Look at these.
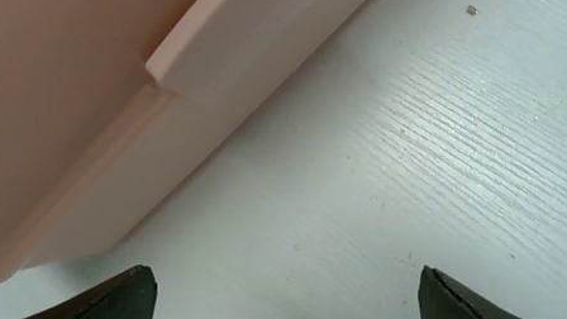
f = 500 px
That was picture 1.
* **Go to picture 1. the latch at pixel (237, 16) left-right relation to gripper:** left
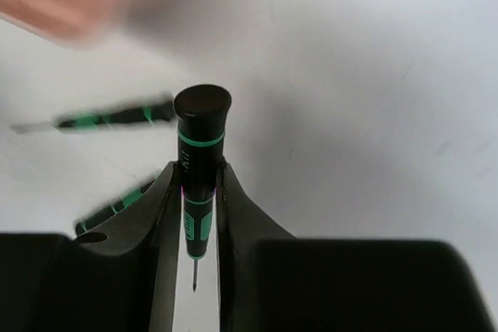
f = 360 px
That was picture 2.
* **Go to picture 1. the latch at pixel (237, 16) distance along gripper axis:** 11 centimetres
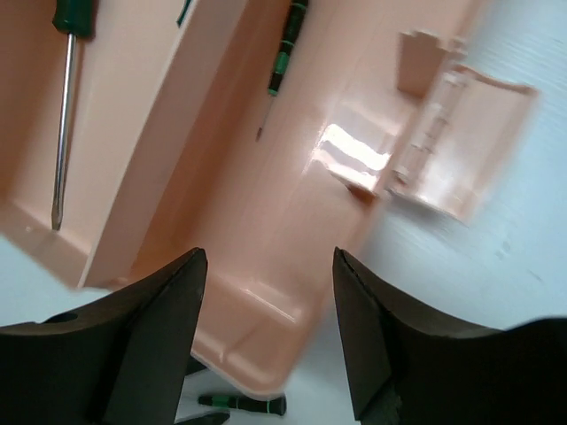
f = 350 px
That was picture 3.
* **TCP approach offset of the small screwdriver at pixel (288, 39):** 27 centimetres
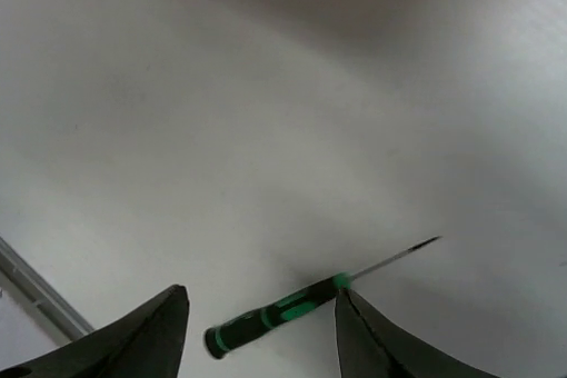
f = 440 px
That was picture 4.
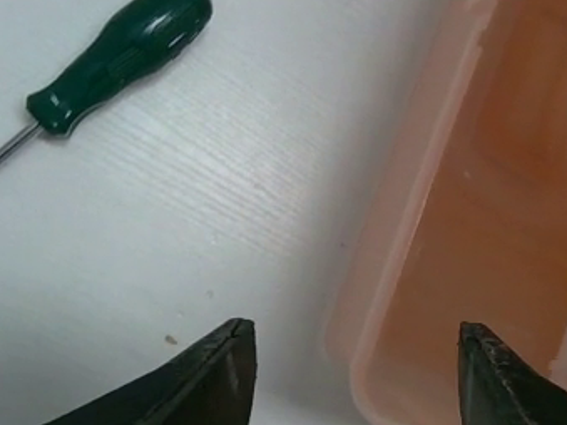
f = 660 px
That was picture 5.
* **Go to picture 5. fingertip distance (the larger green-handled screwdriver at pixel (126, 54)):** 22 centimetres
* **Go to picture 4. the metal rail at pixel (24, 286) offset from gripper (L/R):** left by 21 centimetres
